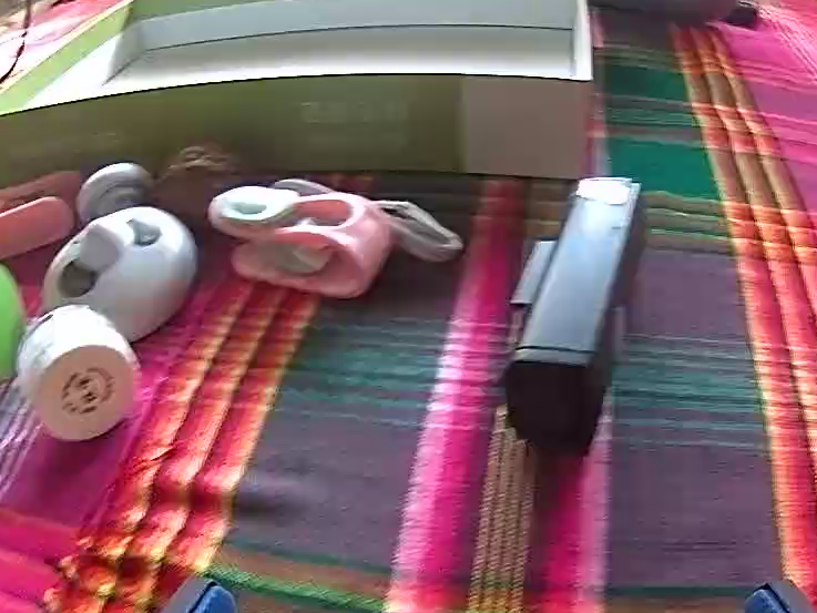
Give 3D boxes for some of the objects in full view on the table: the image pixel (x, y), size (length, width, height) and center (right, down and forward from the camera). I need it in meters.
black rectangular device: [572, 293], [0.064, 0.022, 0.026], [0.037, 0.001, 0.147] m

